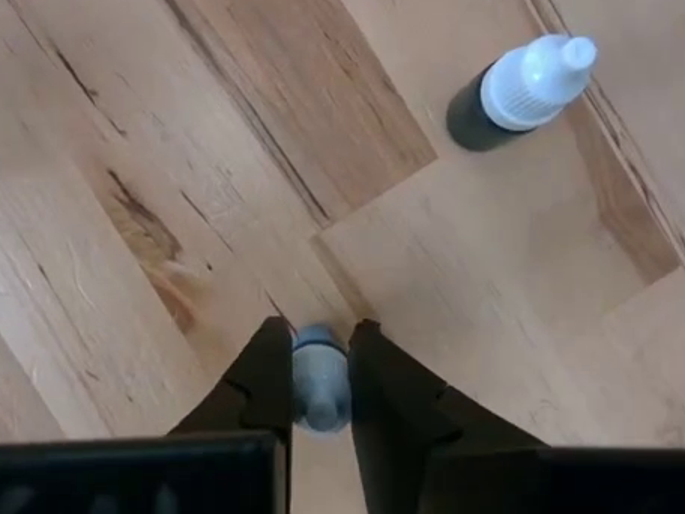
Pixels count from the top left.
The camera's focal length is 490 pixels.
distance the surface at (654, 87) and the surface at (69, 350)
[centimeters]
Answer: 18.4 cm
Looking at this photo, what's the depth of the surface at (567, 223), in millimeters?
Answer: 148 mm
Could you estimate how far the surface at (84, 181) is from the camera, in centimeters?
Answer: 13.0 cm
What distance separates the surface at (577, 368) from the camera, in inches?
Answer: 5.8 in
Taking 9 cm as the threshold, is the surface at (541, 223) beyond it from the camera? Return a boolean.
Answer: true
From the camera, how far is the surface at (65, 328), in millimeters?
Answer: 130 mm
